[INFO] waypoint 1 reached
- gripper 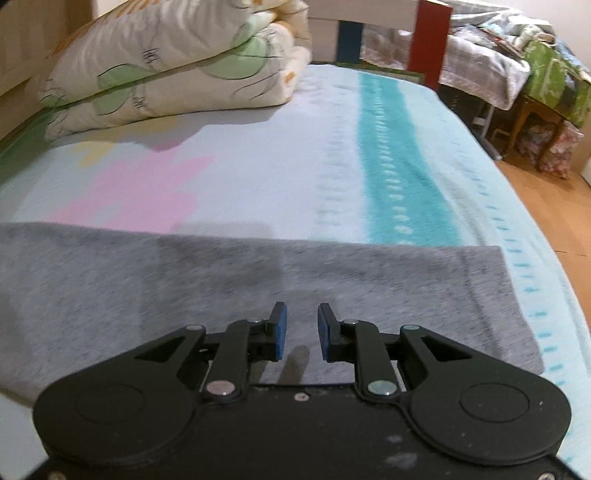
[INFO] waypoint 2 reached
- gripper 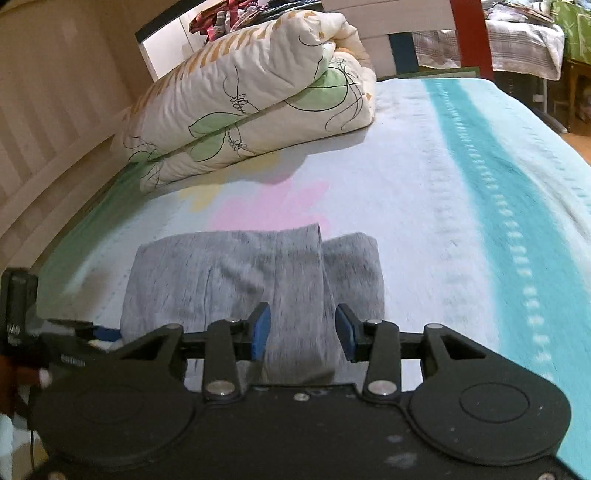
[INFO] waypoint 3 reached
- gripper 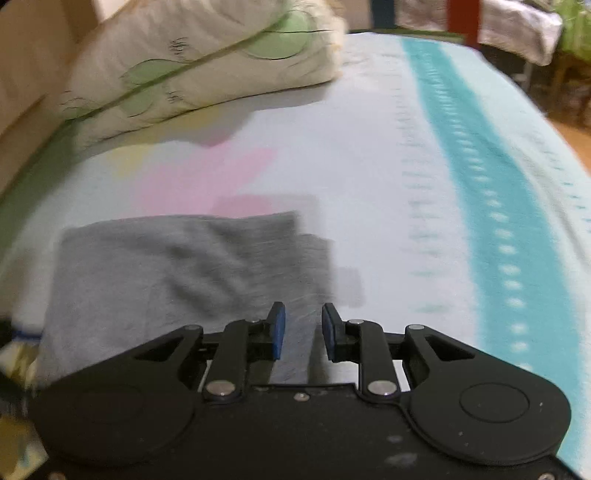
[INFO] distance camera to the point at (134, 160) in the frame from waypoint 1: 0.348m.
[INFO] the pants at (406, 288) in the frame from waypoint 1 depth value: 0.210m.
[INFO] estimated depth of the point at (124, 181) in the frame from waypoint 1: 0.311m.
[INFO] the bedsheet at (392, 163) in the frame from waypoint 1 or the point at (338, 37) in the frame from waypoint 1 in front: The bedsheet at (392, 163) in the frame from waypoint 1.
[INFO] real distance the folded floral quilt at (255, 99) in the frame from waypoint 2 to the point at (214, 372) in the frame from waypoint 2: 0.522m.
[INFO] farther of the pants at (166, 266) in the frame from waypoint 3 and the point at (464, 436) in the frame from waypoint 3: The pants at (166, 266) in the frame from waypoint 3.
